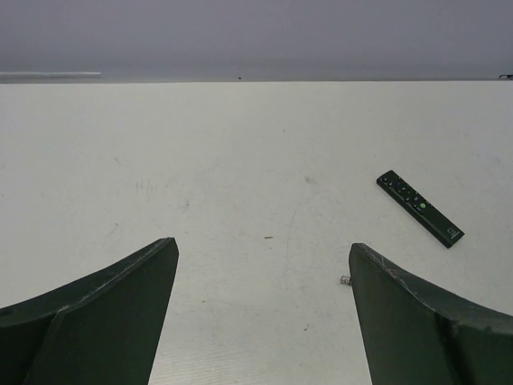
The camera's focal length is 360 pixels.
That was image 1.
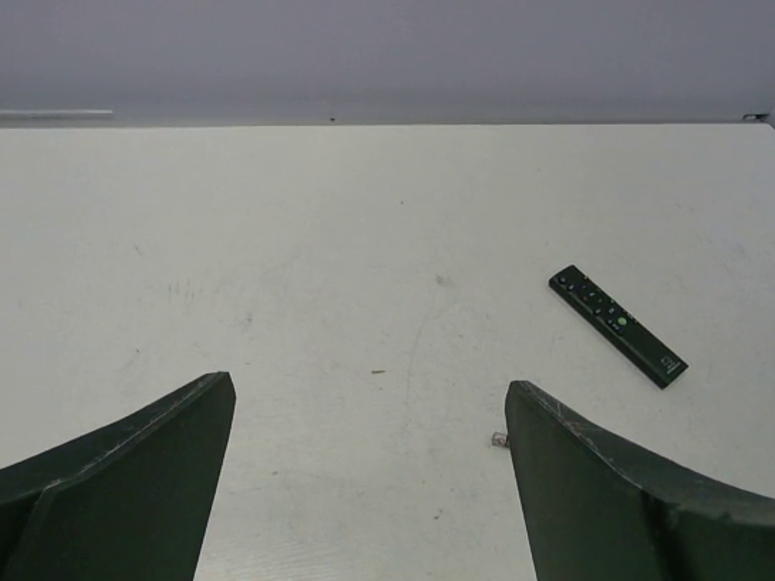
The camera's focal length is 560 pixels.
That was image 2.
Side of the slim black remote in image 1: right.
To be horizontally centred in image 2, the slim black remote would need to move left.
